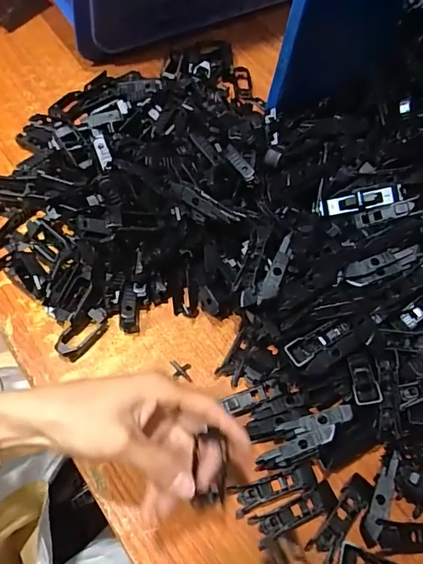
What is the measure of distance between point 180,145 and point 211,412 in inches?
10.85

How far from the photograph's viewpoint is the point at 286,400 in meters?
0.371

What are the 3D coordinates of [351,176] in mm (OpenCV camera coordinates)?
(139, -105, 445)

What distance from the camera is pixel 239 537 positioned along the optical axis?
1.089ft

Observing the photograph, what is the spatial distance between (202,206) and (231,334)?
11.9 centimetres

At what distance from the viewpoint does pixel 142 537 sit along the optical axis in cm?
32.5

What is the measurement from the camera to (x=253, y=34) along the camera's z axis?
621mm

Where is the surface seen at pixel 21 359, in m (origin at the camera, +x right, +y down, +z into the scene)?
(-0.160, 0.065, 0.378)

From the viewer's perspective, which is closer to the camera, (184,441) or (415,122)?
(184,441)

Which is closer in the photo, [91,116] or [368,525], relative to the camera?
[368,525]

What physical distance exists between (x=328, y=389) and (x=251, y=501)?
0.348ft

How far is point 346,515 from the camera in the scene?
345 millimetres

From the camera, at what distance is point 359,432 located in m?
0.359

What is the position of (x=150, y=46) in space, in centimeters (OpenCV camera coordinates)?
(-7.8, -30.1, 57.5)

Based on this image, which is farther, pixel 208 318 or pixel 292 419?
pixel 208 318

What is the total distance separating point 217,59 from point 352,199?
279 mm

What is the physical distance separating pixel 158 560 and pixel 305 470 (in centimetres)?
13.0

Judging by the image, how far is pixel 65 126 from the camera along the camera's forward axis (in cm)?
44.6

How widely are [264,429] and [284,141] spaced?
281 millimetres

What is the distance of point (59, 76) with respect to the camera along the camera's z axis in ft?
1.815

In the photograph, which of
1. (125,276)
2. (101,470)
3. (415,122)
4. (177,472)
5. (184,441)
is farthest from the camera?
(415,122)

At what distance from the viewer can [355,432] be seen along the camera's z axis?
360 mm

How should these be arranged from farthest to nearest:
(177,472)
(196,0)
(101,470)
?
(196,0) > (101,470) > (177,472)
